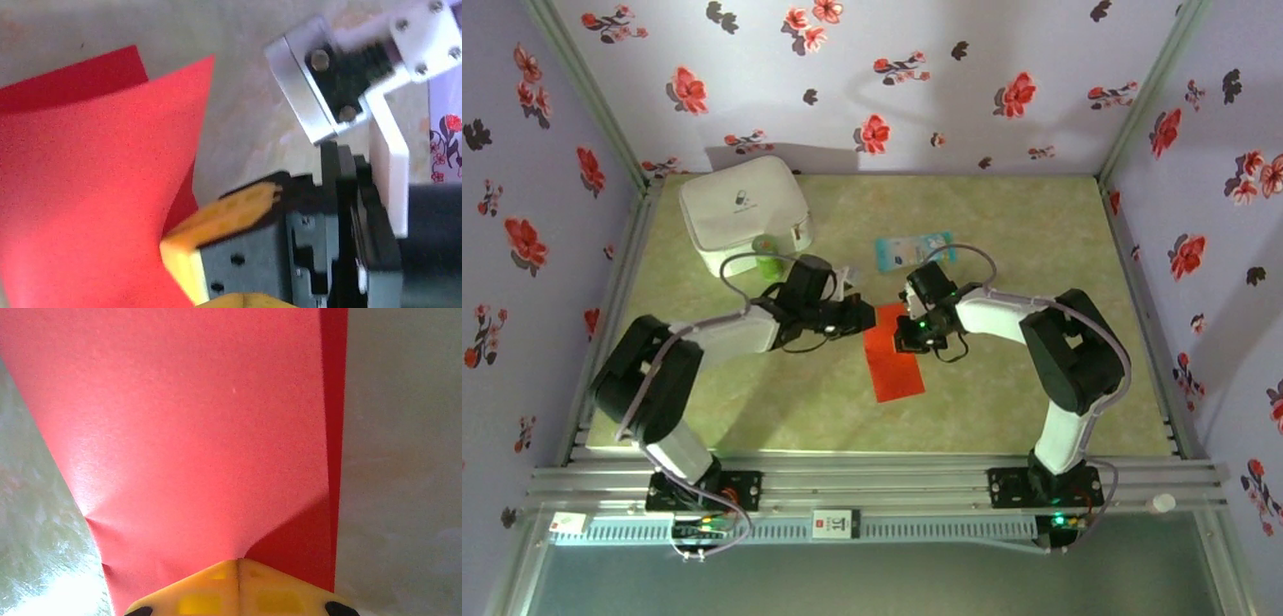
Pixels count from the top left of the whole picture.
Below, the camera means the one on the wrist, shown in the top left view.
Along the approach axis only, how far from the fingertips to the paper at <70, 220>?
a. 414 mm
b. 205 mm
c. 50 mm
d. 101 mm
c
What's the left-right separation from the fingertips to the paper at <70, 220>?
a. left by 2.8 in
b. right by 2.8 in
a
